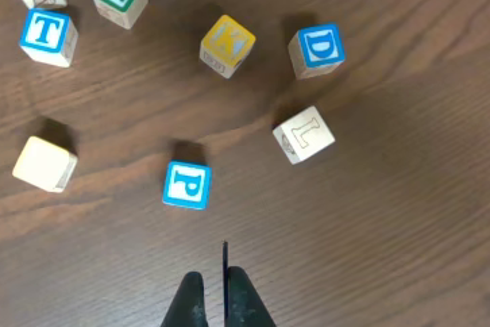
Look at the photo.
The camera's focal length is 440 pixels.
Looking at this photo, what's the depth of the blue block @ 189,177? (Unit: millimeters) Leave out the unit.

308

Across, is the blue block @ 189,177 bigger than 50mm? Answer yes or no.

No

